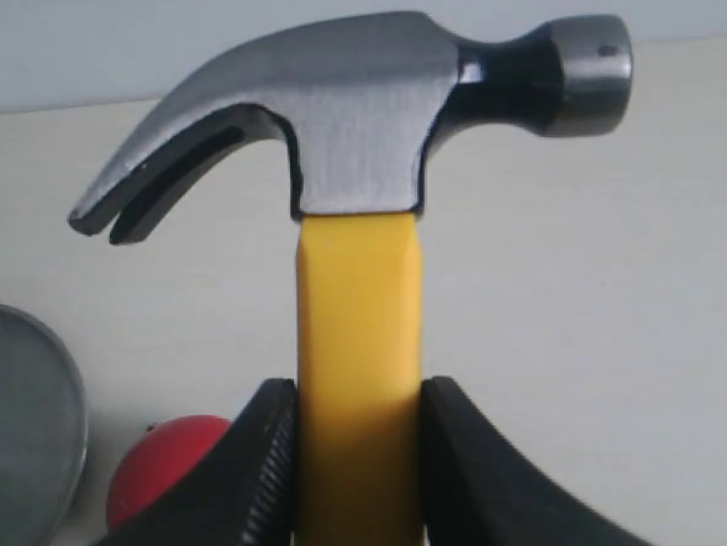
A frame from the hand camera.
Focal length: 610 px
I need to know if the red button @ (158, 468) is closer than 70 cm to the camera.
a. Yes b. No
a
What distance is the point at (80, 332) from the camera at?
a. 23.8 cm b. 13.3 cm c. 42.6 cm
c
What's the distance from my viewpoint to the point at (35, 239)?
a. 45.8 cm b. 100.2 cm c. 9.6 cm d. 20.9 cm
a
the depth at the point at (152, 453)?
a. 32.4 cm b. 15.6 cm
a
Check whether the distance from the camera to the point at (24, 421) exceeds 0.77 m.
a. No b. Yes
a
